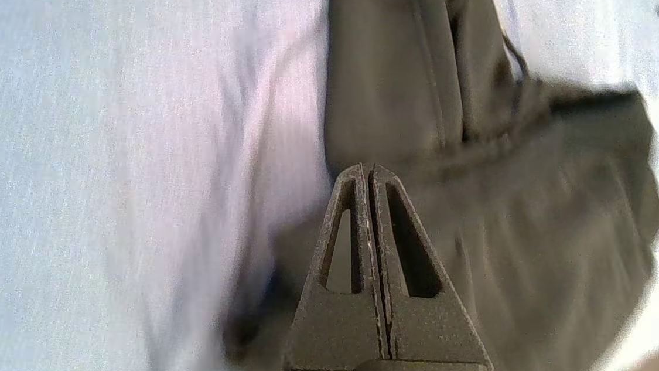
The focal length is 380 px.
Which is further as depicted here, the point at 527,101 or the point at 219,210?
the point at 527,101

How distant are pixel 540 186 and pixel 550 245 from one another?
0.188 feet

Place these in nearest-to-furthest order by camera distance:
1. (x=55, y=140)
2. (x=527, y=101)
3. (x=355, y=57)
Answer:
(x=55, y=140) → (x=355, y=57) → (x=527, y=101)

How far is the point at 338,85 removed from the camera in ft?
0.89

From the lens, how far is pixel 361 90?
277 mm

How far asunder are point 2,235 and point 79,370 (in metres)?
0.07

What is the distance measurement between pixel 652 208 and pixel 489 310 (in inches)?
11.13

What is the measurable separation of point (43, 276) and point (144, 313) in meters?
0.05

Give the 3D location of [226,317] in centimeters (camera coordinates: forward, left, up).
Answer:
(22.0, 6.0, -7.7)

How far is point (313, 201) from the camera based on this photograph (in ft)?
0.86

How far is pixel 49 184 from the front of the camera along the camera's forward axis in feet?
0.61

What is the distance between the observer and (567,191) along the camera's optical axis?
0.38m

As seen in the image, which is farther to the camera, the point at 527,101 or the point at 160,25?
the point at 527,101

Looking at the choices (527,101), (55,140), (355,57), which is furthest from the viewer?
(527,101)

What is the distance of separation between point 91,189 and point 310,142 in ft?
0.44

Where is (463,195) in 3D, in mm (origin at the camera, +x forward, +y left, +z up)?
(299, -106, -8)

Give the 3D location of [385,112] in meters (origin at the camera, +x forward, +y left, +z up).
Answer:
(0.282, -0.041, 0.054)

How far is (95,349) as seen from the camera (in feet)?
0.62

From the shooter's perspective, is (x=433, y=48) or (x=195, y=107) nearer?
(x=195, y=107)

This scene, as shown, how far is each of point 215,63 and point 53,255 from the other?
0.14 meters

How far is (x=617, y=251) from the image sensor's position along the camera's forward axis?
1.307 feet

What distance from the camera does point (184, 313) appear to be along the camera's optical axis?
0.692 ft

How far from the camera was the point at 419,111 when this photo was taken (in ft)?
0.96
